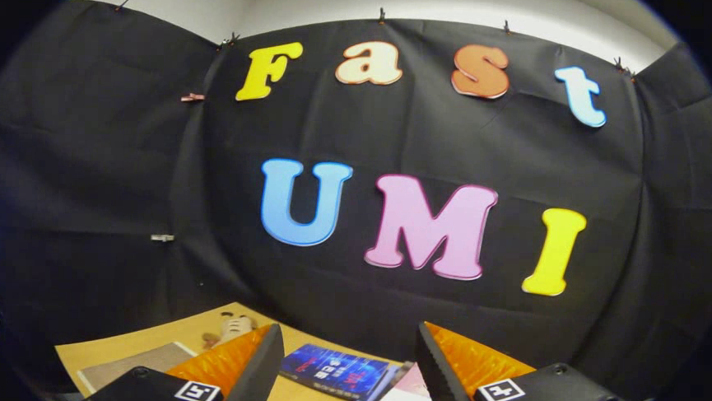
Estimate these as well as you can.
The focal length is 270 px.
In this image, the depth of pixel column 356, row 255 is roughly 82.2 centimetres.
As the crow flies, pixel column 465, row 278 to pixel column 152, row 232 is 121.7 centimetres.
The estimated depth of pixel column 465, row 278 from the camera is 72.1 centimetres.
Seen from the camera, pixel column 152, row 232 lies at a depth of 91.1 centimetres.
The vector from pixel column 165, row 280 to pixel column 199, row 192 has a length of 48.6 centimetres.
From the lens, pixel column 501, row 41 is about 73.0 centimetres away.
In this image, the depth of pixel column 312, row 32 is roughly 96.8 centimetres.
